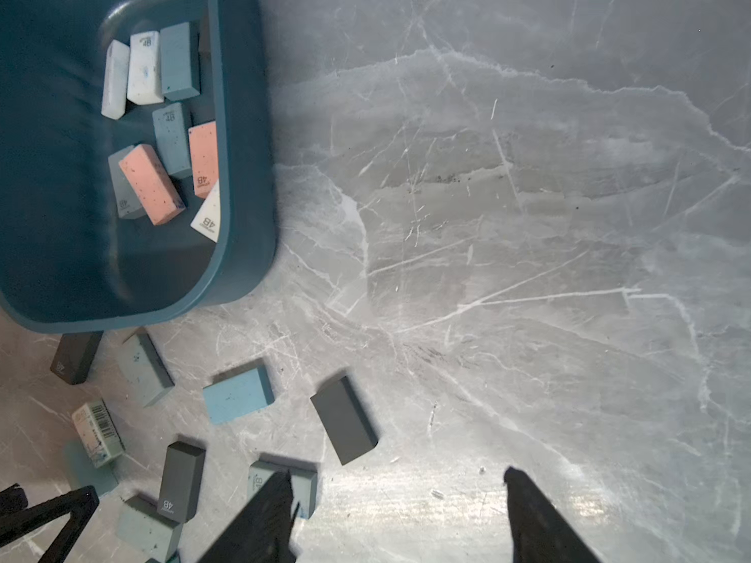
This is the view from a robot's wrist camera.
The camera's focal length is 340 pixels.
Which way, left or right, should you tell someone standing in front of the camera and facing it to turn so the light blue eraser at [239, 395] is straight ahead? -> right
To spot the light blue eraser at [239, 395] near the end of an edge-to-edge sweep of the photo, should the sweep begin at the right or left edge? -> right
